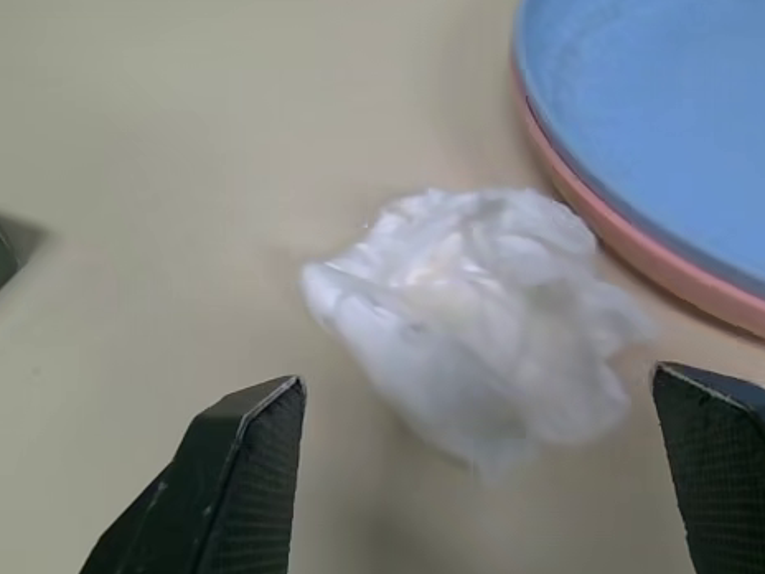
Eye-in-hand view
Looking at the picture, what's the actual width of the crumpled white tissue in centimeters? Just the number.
6.3
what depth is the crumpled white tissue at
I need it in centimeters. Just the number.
15.2
